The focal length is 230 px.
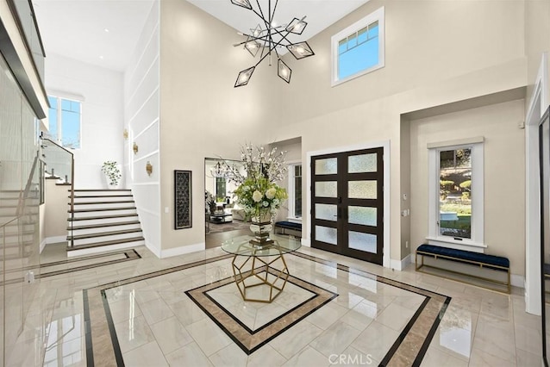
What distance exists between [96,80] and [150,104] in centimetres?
473

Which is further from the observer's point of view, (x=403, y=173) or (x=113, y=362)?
(x=403, y=173)

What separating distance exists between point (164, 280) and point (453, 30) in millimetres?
6431

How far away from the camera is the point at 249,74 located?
3487 millimetres

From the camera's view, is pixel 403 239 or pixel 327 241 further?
pixel 327 241

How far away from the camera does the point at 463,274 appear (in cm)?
392

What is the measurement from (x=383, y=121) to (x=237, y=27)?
4676mm

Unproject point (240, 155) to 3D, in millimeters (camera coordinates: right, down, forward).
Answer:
(-931, -772, 6261)

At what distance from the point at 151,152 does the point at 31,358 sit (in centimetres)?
425

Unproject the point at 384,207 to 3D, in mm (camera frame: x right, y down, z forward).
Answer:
(2119, 455, 4390)

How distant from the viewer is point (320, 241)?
18.2ft

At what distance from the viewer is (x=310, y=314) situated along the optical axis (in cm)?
275

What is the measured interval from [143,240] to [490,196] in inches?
291

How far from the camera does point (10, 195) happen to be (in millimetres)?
2197

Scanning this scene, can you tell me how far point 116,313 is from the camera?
279 centimetres

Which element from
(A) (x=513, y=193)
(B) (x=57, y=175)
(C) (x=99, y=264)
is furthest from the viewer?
(B) (x=57, y=175)

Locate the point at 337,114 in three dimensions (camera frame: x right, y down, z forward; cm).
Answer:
(141, -156, 512)

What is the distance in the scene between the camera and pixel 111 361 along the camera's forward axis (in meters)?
2.05

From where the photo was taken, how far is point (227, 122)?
601 centimetres

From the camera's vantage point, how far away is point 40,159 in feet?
16.5

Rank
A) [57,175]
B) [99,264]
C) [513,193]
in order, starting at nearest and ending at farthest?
[513,193]
[99,264]
[57,175]

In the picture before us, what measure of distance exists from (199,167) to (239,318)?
3.72m

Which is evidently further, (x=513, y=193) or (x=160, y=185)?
(x=160, y=185)
